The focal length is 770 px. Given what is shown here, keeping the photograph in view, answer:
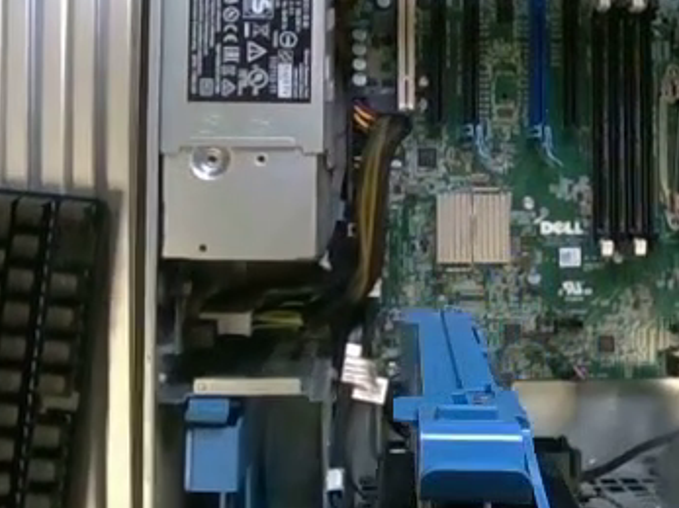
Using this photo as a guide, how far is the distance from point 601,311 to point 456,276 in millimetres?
92

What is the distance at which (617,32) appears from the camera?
0.455m

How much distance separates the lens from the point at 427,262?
0.466 meters

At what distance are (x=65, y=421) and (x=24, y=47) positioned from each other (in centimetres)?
22.8

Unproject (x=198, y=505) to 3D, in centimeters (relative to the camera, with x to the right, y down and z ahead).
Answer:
(-6.2, 11.1, 36.2)

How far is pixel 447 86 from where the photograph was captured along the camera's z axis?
461mm

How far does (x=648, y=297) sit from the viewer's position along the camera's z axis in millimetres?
465

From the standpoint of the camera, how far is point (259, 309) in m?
0.395

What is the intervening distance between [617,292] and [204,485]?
0.888 ft

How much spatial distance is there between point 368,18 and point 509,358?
8.79 inches

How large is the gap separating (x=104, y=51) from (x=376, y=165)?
0.691ft

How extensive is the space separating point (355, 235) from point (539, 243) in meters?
0.131

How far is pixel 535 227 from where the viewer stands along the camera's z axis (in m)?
0.463

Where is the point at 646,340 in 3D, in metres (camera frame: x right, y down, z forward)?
(0.190, 0.054, 0.467)

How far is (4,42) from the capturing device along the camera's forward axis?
0.484 m

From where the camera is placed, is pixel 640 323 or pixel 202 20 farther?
pixel 640 323

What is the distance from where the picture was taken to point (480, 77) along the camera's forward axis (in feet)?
1.506

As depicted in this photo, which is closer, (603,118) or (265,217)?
(265,217)

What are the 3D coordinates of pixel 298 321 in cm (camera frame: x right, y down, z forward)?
(-2.0, 3.4, 40.1)

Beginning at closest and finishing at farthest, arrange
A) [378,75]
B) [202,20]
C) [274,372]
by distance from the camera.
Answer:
1. [202,20]
2. [274,372]
3. [378,75]

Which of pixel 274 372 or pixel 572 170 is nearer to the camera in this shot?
pixel 274 372

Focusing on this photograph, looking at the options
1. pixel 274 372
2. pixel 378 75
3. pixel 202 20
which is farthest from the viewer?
pixel 378 75

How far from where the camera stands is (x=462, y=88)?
0.457 meters
